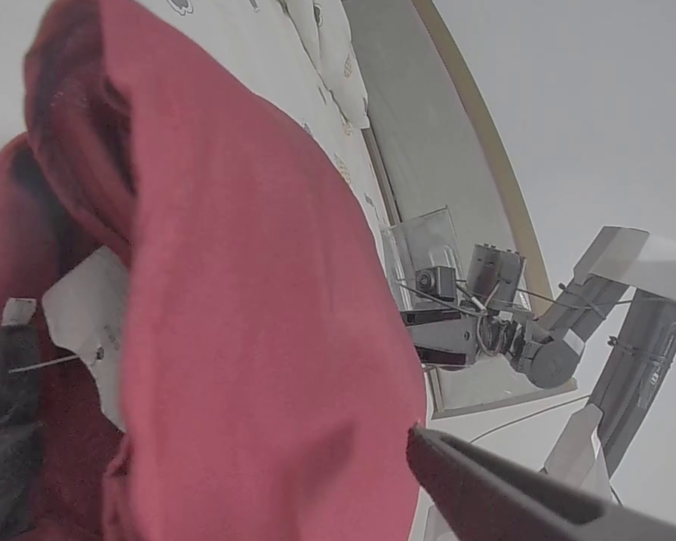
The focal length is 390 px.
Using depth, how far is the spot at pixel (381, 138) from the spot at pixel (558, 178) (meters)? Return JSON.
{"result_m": 0.60}
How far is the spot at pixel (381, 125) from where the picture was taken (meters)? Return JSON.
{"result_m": 1.25}
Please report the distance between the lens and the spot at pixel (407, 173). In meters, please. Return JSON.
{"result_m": 1.22}
